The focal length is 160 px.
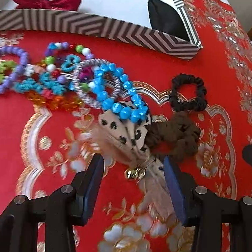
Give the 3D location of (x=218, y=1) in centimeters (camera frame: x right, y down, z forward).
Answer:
(32.4, -43.9, 38.2)

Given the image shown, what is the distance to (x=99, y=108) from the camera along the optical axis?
0.494 ft

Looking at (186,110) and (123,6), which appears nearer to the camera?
(186,110)

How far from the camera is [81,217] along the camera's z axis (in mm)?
66

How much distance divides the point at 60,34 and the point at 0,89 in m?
0.103

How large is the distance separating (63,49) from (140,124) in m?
0.120

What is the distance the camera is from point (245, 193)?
0.667 ft

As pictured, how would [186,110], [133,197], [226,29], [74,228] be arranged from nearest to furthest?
[74,228]
[133,197]
[186,110]
[226,29]

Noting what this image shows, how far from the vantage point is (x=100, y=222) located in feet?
0.436

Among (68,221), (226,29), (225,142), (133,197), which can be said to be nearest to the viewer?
(68,221)

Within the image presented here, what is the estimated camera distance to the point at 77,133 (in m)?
0.151

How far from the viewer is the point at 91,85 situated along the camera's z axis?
15.3 cm

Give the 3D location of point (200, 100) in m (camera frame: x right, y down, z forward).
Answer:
(0.100, -0.035, 0.204)

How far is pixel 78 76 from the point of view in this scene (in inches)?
5.95

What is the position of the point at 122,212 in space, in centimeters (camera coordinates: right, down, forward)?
(-0.4, 8.3, 14.2)

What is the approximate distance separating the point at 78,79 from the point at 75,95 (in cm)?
1.6

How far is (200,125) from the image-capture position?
0.674 feet

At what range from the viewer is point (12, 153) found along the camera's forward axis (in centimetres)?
12.4

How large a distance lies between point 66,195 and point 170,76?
194 mm

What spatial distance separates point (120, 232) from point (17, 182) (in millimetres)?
107

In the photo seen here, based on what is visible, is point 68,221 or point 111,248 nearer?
point 68,221

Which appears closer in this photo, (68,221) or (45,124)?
(68,221)

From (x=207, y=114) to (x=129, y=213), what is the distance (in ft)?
0.554
